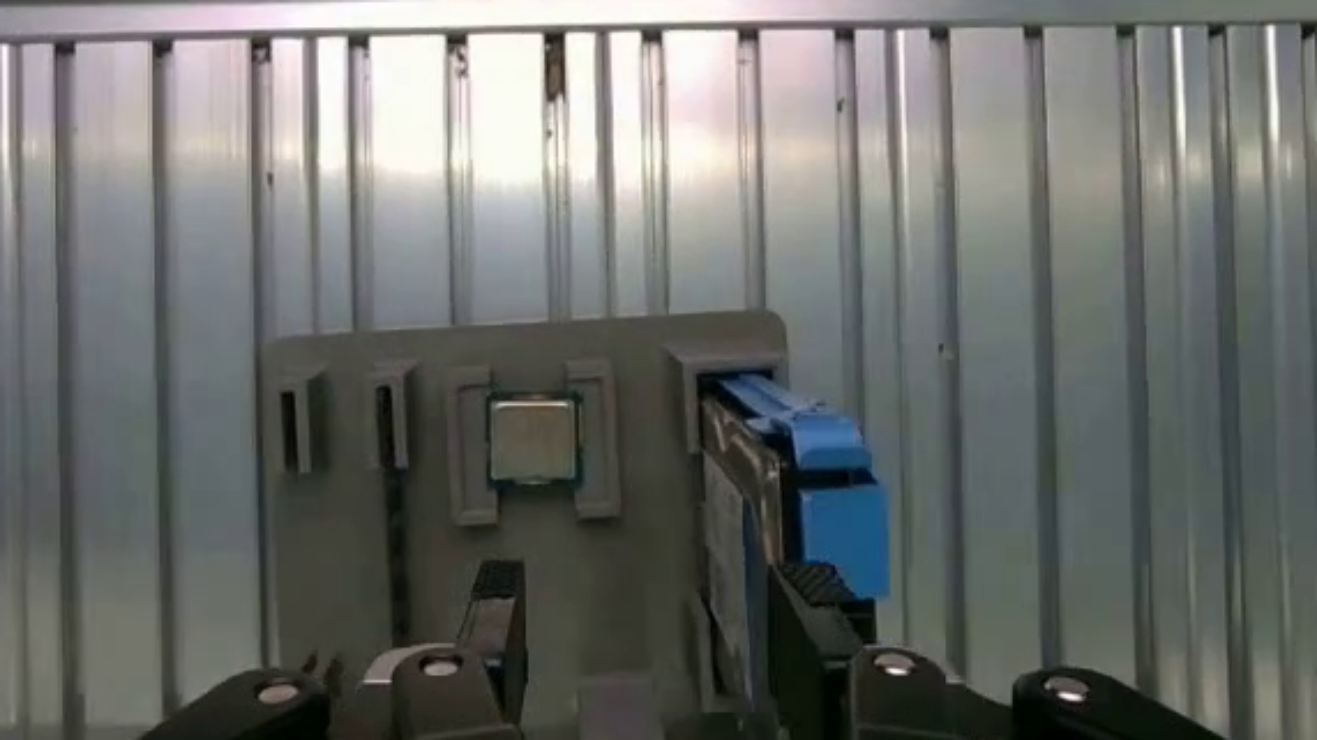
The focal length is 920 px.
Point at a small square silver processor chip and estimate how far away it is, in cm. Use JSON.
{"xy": [531, 427], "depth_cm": 34.9}
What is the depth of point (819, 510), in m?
0.212
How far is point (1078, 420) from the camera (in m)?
0.375
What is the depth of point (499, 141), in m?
0.372
